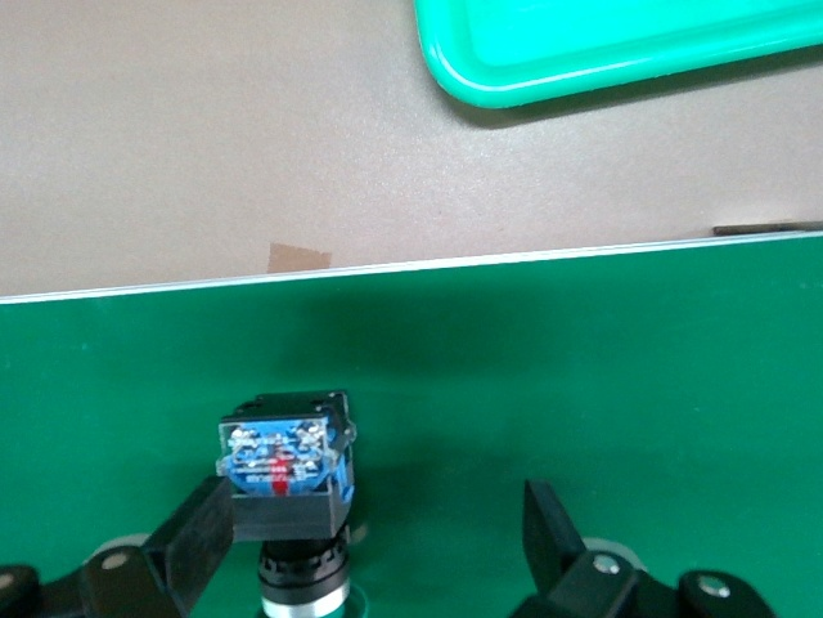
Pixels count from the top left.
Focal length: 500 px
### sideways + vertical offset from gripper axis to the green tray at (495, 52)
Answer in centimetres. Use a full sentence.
The sideways and vertical offset from the gripper's axis to the green tray at (495, 52) is 4.6 cm to the right and 16.4 cm up.

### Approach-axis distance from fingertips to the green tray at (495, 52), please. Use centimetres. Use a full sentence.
The fingertips would come level with the green tray at (495, 52) after a forward move of 6.6 cm.

